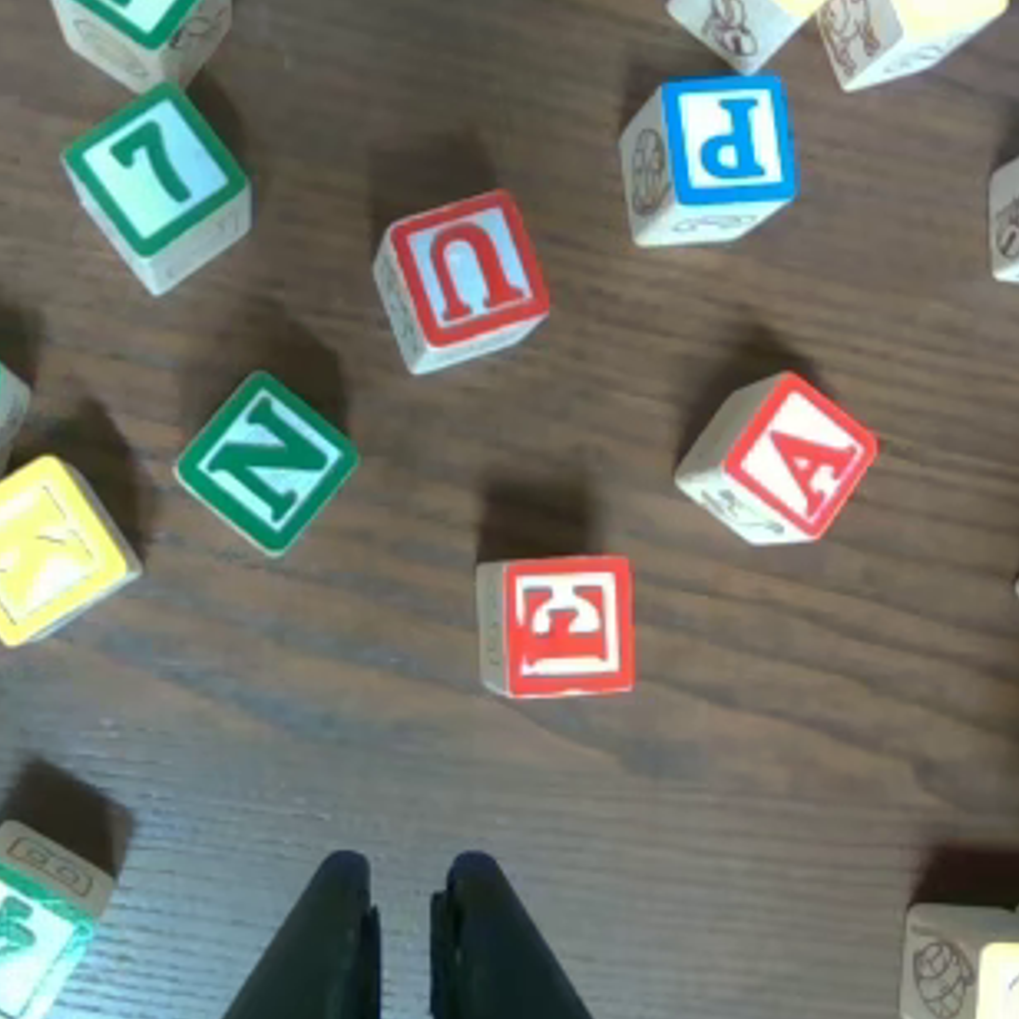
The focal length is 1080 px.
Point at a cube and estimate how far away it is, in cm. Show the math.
Position in the image: (782, 461)
Edge pixels: (728, 528), (829, 397)
Apparent size = sqrt((829 - 728)^2 + (528 - 397)^2) = 165 px
Physical size ≈ 3.9 cm
Depth = focal length * physical size / apparent size = 1080 * 3.9 / 165 = 25.5 cm
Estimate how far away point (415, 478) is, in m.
0.265
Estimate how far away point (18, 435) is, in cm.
25.1
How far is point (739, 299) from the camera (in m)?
0.278
